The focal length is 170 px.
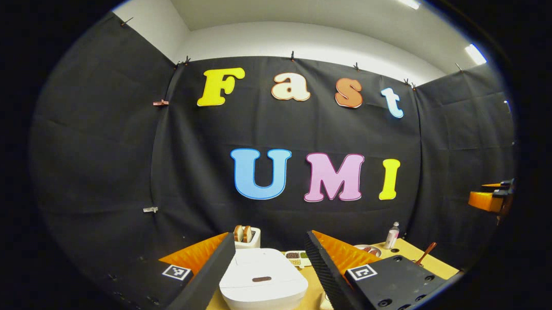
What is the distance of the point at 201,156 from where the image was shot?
88.0 centimetres

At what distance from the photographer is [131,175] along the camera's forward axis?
607 millimetres

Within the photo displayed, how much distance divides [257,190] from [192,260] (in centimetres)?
80.5

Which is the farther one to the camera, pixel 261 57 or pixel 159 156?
pixel 261 57

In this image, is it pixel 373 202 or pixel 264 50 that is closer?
pixel 373 202

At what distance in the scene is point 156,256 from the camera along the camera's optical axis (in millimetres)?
627

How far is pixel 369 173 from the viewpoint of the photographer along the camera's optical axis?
0.872m

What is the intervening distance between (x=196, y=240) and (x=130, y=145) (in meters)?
0.751

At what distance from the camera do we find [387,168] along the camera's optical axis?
0.869m

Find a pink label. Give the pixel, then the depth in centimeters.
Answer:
(392, 236), 64.3 centimeters

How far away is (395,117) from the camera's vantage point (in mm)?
911

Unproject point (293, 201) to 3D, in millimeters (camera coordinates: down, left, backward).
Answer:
(293, -97, -868)

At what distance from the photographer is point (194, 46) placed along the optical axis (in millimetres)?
987

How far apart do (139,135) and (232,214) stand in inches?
29.41

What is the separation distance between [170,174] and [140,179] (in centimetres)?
19.9

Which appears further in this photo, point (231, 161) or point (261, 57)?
point (261, 57)

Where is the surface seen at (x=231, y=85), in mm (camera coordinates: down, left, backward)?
(-508, 278, -938)

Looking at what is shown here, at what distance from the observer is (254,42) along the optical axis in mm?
1025
